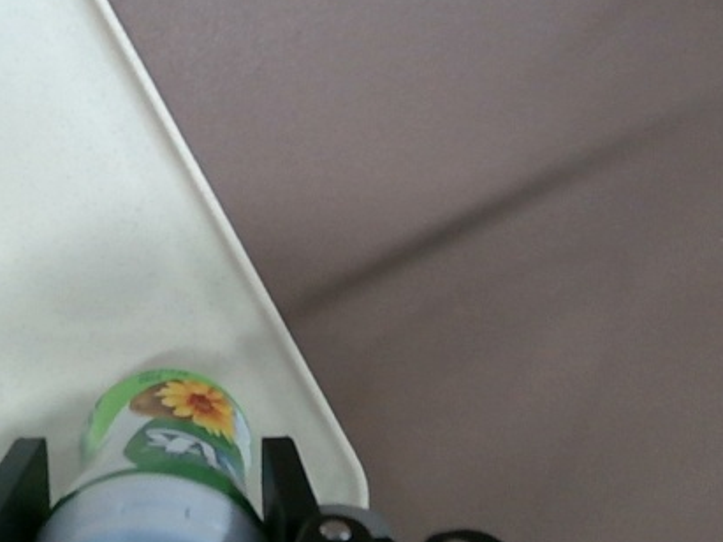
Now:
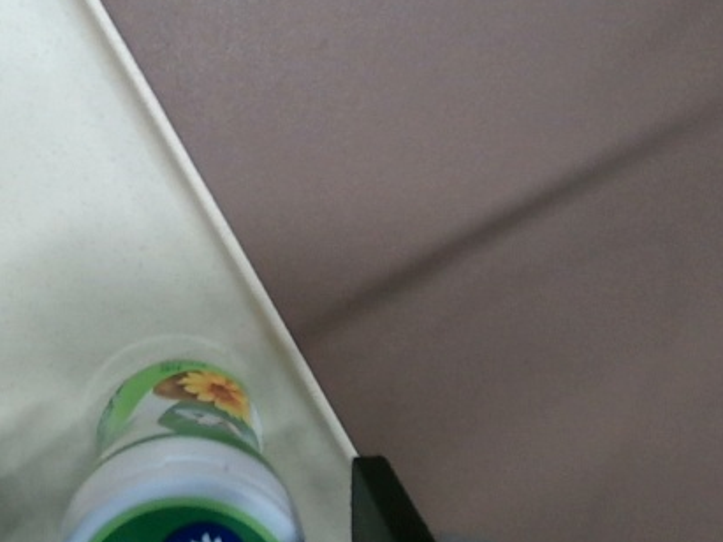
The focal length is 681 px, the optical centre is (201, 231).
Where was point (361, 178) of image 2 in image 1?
[328, 152]
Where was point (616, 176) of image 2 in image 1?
[551, 155]
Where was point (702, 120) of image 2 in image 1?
[626, 107]
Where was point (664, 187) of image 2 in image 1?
[592, 165]
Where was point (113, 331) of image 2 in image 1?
[112, 281]
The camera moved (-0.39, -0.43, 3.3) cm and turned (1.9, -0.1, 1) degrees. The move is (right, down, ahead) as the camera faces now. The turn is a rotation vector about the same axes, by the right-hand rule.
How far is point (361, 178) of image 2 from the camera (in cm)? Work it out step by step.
Match in image 1: (328, 152)
Lens distortion: small
Without the rotation = (328, 152) rotated by (-1.9, 0.1, -1) degrees = (328, 173)
Shift in x = 328 − 361 = -33 px
Pixels from centre = 328 − 201 = 127 px
Depth = (focal length × move right − pixels from centre × move ahead) / shift = (681 × (-0.39) − 127 × 3.3) / (-33) = (-265.59 − 419.1) / (-33) = -684.69 / (-33) = 20.7 cm
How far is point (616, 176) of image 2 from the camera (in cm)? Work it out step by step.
Match in image 1: (551, 155)
Lens distortion: small
Without the rotation = (551, 155) rotated by (-1.9, 0.1, -1) degrees = (550, 172)
Shift in x = 550 − 616 = -66 px
Pixels from centre = 550 − 201 = 349 px
Depth = (focal length × move right − pixels from centre × move ahead) / shift = (681 × (-0.39) − 349 × 3.3) / (-66) = (-265.59 − 1151.7) / (-66) = -1417.29 / (-66) = 21.5 cm
